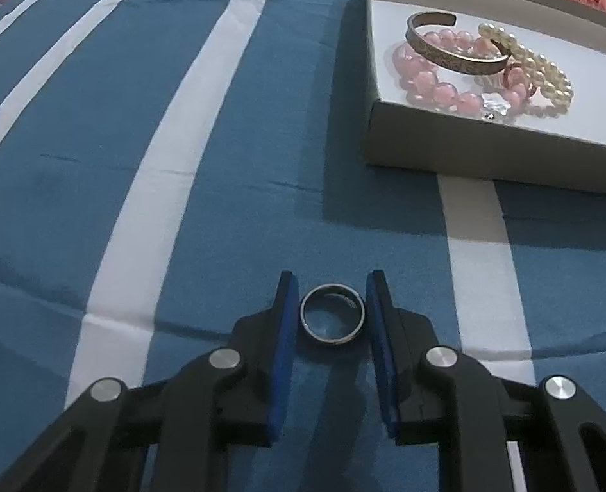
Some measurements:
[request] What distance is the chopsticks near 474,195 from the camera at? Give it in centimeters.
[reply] Can't see any chopsticks
[request] Give a pixel on the grey tray, and its distance along the optical axis in centimeters.
[reply] 559,161, 14.2 cm
[request] If I'm looking through this camera, how far away is the point at 174,26? Give it in centimeters.
[reply] 23.0
